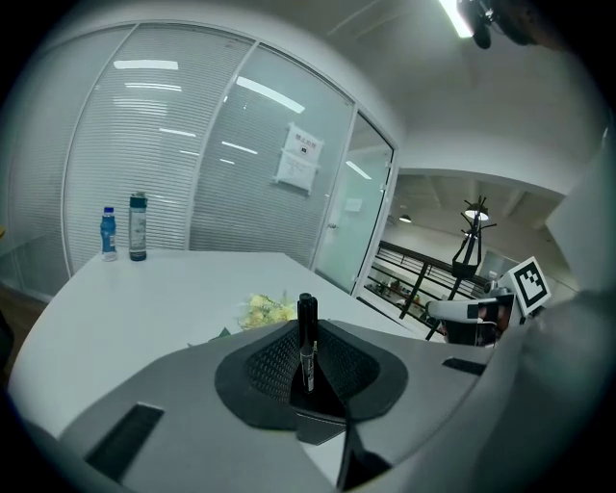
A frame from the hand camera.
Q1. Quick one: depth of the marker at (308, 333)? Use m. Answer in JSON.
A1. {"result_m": 0.102}

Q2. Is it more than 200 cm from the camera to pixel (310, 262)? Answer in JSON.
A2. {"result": false}

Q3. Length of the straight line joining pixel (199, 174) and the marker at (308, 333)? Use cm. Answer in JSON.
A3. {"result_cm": 108.6}

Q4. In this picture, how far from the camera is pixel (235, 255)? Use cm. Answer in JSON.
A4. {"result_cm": 72.5}

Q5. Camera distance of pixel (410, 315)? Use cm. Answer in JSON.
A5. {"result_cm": 165.7}

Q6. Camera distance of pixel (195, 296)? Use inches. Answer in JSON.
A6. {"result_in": 13.6}

